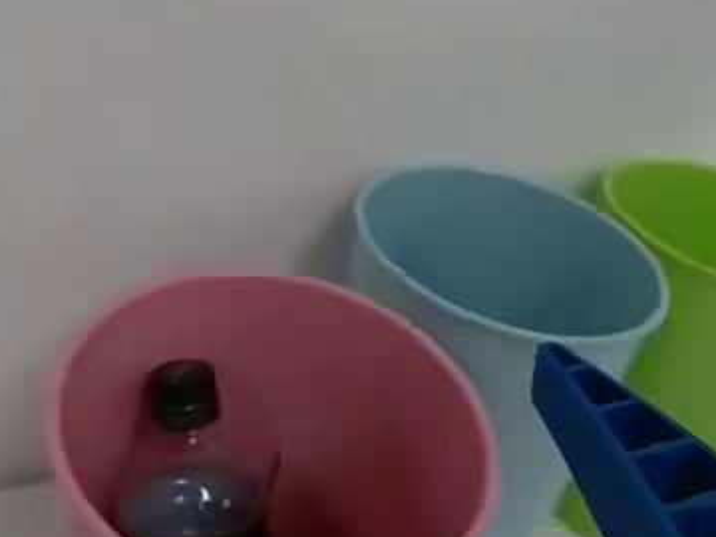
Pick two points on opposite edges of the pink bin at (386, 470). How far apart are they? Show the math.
Real span ≈ 13.4 cm
Opposite edges: (66, 531), (482, 531)
Span in the image = 482 - 66 = 416 px
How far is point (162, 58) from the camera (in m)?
0.40
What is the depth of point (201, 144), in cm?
42.7
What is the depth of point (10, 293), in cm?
43.3
